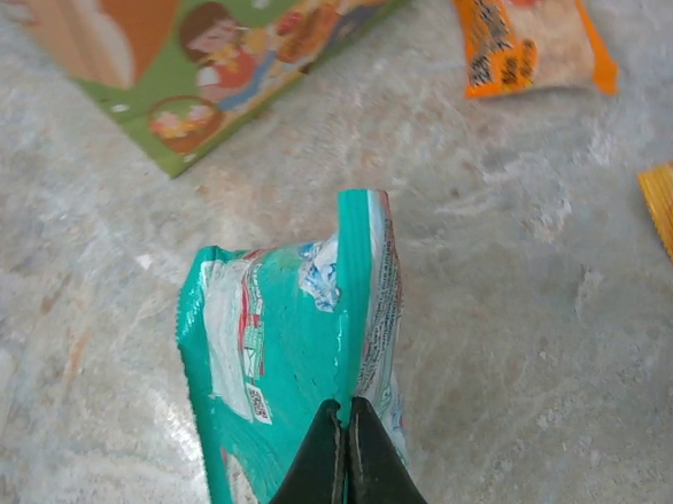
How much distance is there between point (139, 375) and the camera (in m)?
0.252

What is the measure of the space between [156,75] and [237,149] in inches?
3.04

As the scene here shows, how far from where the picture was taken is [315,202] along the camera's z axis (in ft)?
0.853

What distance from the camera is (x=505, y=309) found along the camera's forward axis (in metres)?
0.217

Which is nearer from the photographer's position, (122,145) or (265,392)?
(265,392)

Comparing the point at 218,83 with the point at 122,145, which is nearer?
the point at 218,83

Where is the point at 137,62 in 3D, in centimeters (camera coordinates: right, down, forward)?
(-9.1, -8.7, 20.5)

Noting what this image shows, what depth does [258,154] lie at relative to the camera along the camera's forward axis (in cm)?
28.0

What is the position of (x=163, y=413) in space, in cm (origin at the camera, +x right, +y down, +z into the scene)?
(-9.4, 8.8, 24.1)

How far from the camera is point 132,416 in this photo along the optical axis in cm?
24.5

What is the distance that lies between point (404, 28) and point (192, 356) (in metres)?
0.233

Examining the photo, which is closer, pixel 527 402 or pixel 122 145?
pixel 527 402

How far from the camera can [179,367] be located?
0.813 ft

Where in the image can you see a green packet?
[275,362]

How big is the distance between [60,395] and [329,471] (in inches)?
10.23

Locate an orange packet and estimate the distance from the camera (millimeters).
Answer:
(527, 35), 238 millimeters

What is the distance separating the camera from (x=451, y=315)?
0.222 metres

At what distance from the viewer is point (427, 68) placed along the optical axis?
271 mm

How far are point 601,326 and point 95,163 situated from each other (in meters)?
0.323
